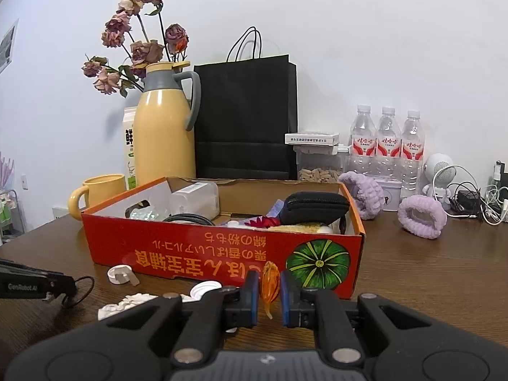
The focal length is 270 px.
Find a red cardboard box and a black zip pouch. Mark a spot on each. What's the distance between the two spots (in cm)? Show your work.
Red cardboard box: at (166, 250), depth ≈ 26.3 cm
Black zip pouch: at (305, 206), depth ≈ 28.7 cm
Gap across the image ≈ 15.2 cm
Depth gap = 28.7 − 26.3 = 2.4 cm
Distance = √(gap across the image² + depth gap²) = √(15.2² + 2.4²) = 15.4 cm
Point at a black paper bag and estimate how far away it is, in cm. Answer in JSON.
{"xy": [247, 113], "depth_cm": 57.7}
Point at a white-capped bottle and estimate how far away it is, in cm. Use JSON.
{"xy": [387, 132], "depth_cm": 57.7}
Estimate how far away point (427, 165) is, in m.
0.557
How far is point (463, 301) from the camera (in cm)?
22.6
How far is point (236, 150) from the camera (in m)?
0.607
